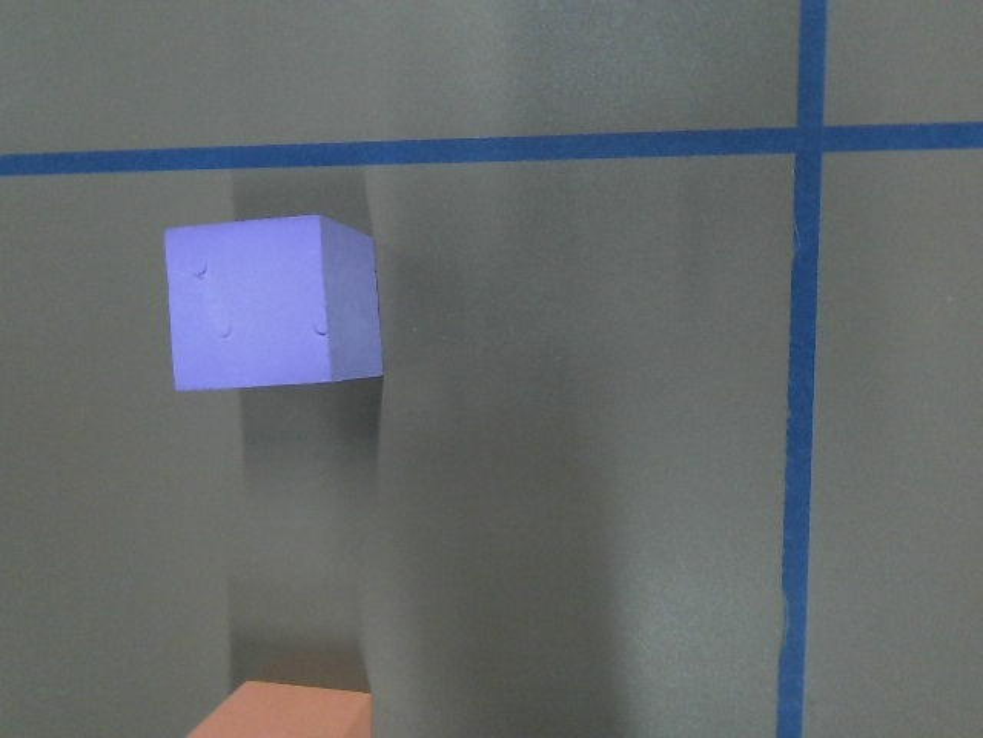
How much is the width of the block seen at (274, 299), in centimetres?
8.2
